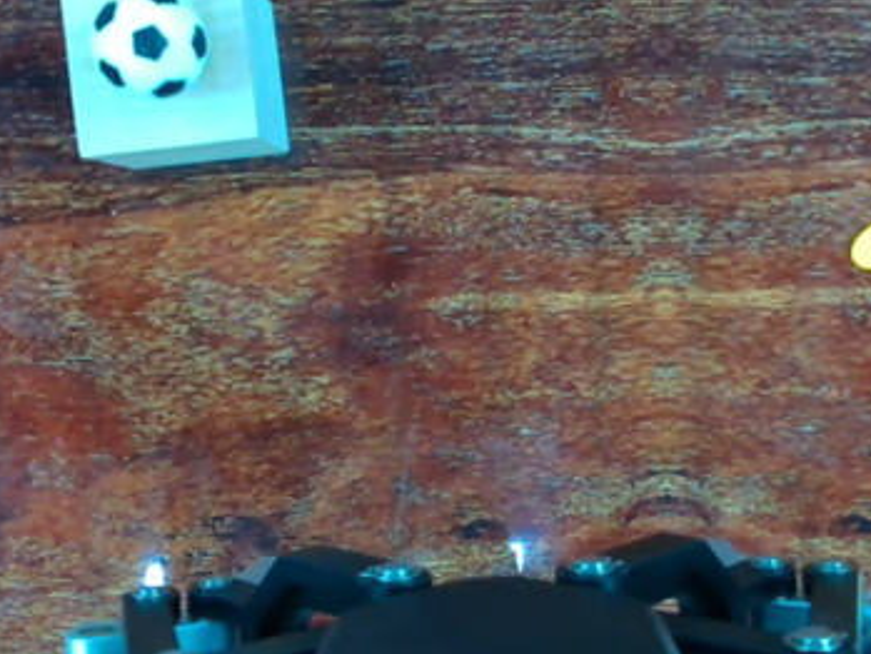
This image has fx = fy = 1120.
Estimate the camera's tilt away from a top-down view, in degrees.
5 deg
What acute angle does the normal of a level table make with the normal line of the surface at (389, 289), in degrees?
0 deg
